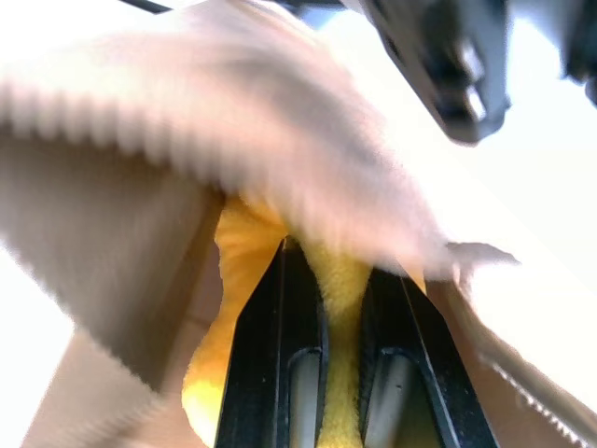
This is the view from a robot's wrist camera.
(1) How far does the camera sit from the spot at 323,397? No need to be exact.
Solution: 3 inches.
(2) Tell me the distance between the camera and the spot at 329,298. No need to be exact.
Solution: Roughly 3 inches.
(3) What's the distance to the spot at 316,382 from the camera position? No need to be exact.
Solution: The camera is 3 inches from the spot at 316,382.
(4) How far apart are the spot at 411,359 and the spot at 297,282 in real space, point to point? No need to be exact.
Solution: roughly 1 inch
